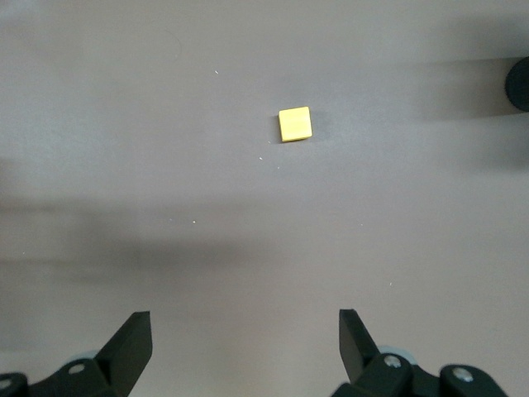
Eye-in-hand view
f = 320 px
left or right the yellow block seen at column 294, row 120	Right.
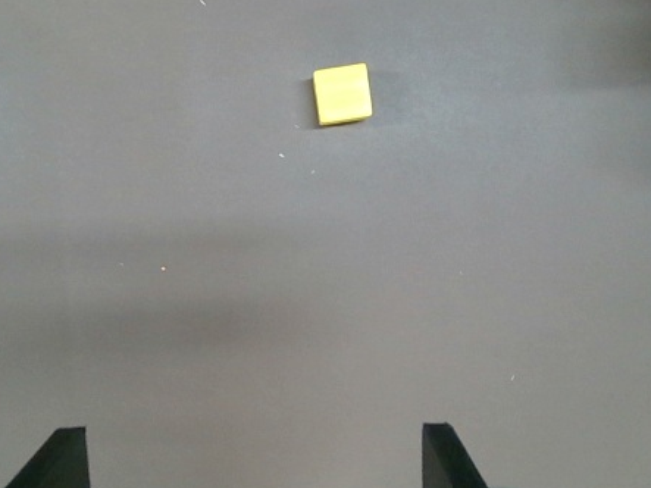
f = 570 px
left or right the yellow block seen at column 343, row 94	Right.
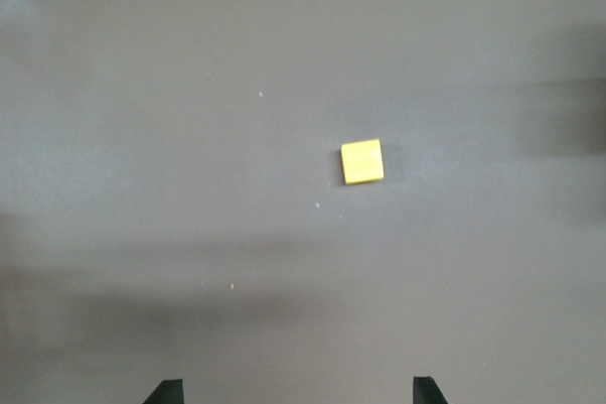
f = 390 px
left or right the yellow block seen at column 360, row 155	Right.
